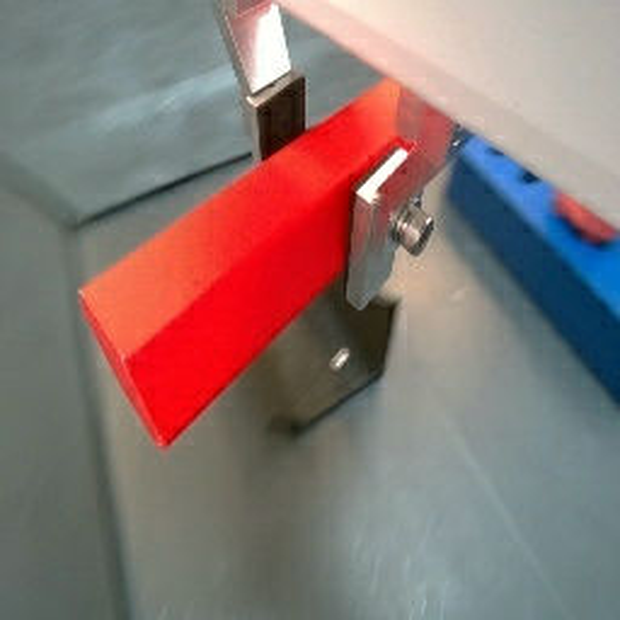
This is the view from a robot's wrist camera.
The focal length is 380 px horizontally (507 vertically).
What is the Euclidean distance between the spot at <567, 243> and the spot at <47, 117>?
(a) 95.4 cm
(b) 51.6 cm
(b) 51.6 cm
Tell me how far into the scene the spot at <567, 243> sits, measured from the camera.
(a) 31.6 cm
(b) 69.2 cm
(a) 31.6 cm
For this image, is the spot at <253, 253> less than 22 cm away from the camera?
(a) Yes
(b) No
(a) Yes
